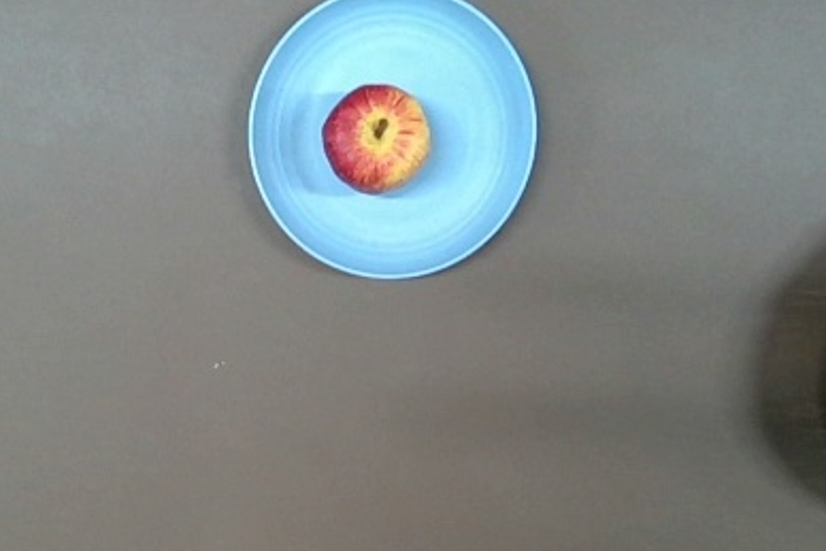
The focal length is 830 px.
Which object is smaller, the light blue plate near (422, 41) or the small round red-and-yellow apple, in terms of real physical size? The small round red-and-yellow apple
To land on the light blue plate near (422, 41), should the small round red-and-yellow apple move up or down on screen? Up
